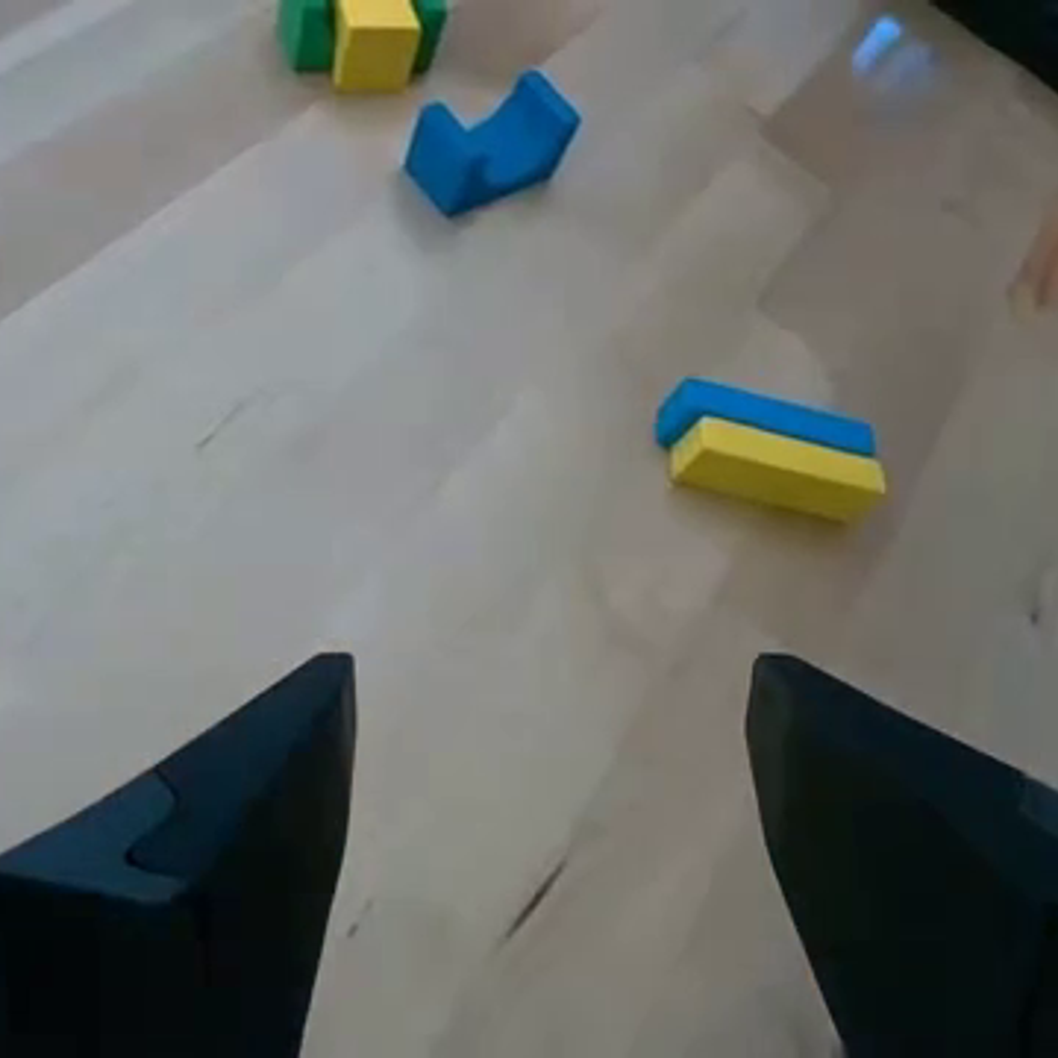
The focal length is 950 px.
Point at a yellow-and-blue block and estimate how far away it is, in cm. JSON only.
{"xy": [777, 454], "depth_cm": 33.2}
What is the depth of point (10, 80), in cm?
34.3
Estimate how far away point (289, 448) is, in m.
0.31
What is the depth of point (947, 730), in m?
0.33
